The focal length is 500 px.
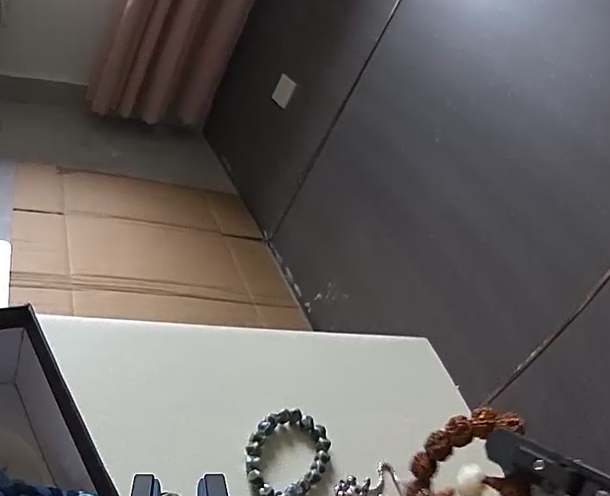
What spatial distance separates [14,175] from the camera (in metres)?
1.095

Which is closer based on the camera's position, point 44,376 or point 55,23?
point 44,376

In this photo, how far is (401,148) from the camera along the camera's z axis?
39.65 inches

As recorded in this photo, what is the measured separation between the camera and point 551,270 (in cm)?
71.0

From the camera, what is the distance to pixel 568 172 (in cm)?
70.5

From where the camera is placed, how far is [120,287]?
953 mm

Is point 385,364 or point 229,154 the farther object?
point 229,154

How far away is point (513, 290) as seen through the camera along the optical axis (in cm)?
76.1

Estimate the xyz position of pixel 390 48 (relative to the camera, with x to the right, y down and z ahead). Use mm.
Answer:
(214, -457, 1059)

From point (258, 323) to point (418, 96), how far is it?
60.1 cm

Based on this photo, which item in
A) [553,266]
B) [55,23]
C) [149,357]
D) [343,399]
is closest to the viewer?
[149,357]

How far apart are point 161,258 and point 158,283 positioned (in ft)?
0.302

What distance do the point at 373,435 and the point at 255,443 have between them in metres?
0.102

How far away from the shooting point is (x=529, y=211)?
756 mm

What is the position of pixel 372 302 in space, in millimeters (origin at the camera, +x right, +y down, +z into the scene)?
(139, 107, 1015)

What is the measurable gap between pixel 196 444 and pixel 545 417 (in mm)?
616

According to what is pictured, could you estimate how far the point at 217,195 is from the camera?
146.9 cm

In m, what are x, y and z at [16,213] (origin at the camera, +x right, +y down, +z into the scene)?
(-0.639, -0.105, 0.986)

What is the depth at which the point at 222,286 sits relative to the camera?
111.4 cm

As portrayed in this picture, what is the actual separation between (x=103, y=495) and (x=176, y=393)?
0.119m

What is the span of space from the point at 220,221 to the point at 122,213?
281mm

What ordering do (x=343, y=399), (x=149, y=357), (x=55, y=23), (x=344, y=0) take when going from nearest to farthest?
1. (x=149, y=357)
2. (x=343, y=399)
3. (x=344, y=0)
4. (x=55, y=23)

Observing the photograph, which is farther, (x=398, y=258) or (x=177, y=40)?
(x=177, y=40)
